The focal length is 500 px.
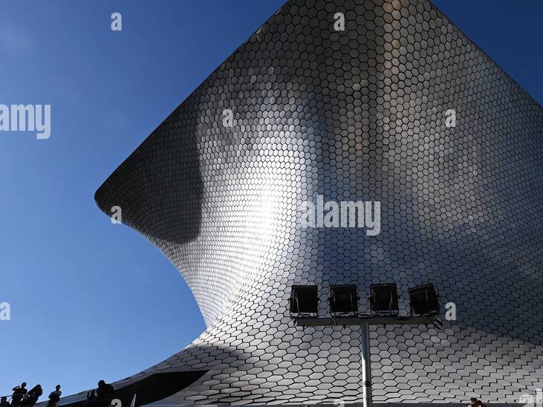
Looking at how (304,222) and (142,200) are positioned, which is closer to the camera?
(304,222)

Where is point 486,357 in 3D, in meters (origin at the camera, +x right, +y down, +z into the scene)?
(5.56, 3.97, 12.04)

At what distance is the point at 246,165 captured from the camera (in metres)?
18.4

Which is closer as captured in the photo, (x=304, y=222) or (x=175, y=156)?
(x=304, y=222)

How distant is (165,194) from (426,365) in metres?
13.3

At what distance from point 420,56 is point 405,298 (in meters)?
8.18

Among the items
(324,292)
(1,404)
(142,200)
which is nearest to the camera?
(1,404)

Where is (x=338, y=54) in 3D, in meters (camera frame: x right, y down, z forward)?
(2.22, -4.81, 16.61)

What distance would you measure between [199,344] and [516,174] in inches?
509

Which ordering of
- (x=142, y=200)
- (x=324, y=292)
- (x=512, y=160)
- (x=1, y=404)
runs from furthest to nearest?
(x=142, y=200) → (x=512, y=160) → (x=324, y=292) → (x=1, y=404)

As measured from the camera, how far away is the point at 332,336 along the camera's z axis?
13.6 metres

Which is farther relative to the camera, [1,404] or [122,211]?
[122,211]

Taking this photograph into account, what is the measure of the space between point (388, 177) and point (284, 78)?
4.89m

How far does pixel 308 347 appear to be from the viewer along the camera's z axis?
43.1ft

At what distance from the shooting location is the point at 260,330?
1400cm

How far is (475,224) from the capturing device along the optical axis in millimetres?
16181

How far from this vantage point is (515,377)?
11.0 meters

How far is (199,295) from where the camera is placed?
2144 cm

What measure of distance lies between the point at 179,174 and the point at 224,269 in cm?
457

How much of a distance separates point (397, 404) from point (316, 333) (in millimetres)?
5196

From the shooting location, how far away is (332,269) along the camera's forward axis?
14.8 m

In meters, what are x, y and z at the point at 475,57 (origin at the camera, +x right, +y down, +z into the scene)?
(7.29, -5.21, 17.56)

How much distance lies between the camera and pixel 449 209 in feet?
53.3
